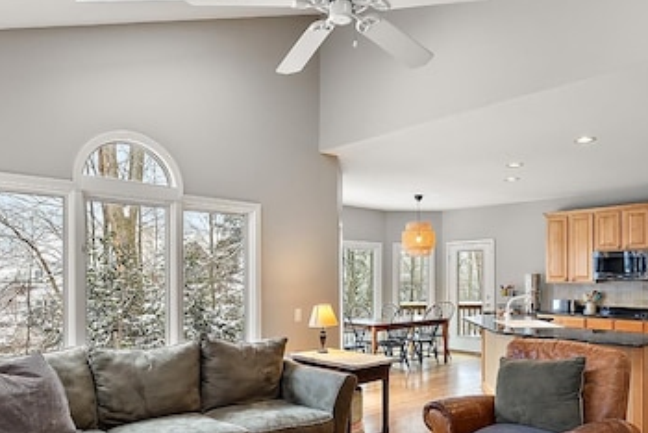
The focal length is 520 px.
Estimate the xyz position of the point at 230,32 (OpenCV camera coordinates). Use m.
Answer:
(-0.76, -1.51, 4.69)

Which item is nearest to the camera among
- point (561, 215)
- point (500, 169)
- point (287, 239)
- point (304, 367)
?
point (304, 367)

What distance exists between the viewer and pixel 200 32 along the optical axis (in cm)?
452

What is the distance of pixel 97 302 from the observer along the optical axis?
12.7ft

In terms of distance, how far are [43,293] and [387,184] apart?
4.37 m

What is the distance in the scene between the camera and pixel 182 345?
3.72 metres

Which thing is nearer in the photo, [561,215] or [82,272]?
[82,272]

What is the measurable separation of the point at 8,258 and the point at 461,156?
155 inches

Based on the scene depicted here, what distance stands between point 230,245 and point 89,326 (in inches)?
51.3

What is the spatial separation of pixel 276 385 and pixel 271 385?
0.20 ft

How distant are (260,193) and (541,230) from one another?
17.1ft

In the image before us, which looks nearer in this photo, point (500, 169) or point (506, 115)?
point (506, 115)

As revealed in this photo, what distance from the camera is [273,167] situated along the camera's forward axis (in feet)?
16.0

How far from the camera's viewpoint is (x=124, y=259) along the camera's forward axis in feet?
13.2

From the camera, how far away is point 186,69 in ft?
14.5

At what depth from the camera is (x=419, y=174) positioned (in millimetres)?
6274

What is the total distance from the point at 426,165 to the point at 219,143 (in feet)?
7.62

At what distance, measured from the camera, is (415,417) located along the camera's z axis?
4.87 meters

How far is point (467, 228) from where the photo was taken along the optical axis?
9249 millimetres

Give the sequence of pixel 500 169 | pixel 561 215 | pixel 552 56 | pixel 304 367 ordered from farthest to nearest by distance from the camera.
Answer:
pixel 561 215
pixel 500 169
pixel 304 367
pixel 552 56

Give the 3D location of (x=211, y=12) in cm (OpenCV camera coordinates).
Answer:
(-80, -148, 416)

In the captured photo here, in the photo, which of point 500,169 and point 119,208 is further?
point 500,169

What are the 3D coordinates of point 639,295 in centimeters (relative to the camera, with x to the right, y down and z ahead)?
(434, 108, 681)
